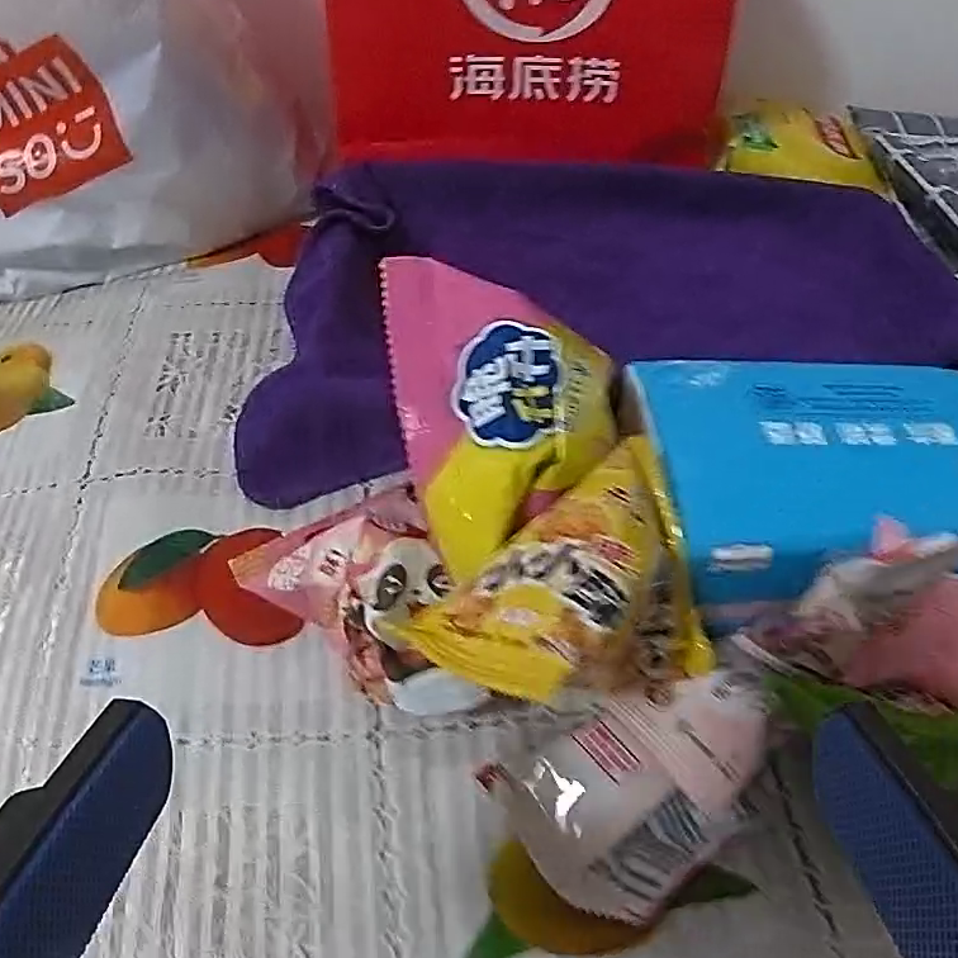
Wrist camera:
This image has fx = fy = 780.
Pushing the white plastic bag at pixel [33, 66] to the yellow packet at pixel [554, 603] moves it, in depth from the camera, closer
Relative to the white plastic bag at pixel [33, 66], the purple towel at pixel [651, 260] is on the right in the image.
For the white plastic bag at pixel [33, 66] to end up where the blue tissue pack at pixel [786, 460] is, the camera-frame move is 0.320m to the right, 0.199m down and 0.057m back.
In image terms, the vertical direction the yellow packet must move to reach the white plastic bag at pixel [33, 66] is up.
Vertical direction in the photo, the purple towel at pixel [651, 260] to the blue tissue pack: down.
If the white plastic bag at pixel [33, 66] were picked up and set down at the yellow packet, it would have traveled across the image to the right.
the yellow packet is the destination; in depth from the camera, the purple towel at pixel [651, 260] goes closer
